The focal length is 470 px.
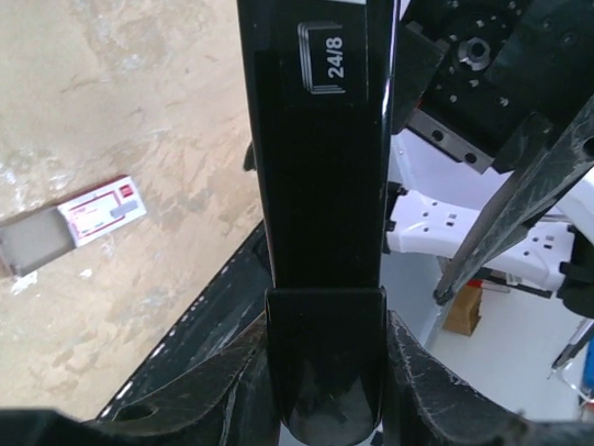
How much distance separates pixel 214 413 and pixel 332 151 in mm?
50

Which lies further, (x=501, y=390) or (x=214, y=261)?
(x=501, y=390)

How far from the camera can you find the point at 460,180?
83.3cm

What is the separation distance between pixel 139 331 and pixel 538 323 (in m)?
2.659

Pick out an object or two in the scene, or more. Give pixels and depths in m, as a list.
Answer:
- stapler (320,189): 0.095 m

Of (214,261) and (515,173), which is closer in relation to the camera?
(515,173)

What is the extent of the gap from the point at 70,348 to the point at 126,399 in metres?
0.079

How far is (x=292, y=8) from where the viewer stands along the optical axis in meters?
0.081

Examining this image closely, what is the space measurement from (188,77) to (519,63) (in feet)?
1.253

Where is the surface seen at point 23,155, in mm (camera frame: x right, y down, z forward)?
(-208, -51, 392)

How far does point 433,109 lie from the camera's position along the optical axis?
9.19 inches

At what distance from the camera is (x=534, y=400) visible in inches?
90.86

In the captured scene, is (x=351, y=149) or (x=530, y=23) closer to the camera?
(x=351, y=149)

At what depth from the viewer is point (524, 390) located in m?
2.359

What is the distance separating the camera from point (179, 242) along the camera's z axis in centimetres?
50.8

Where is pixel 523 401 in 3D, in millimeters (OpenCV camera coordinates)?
(1194, 944, 2328)

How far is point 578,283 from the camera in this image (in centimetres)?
44.4

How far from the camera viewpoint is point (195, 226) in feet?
1.715
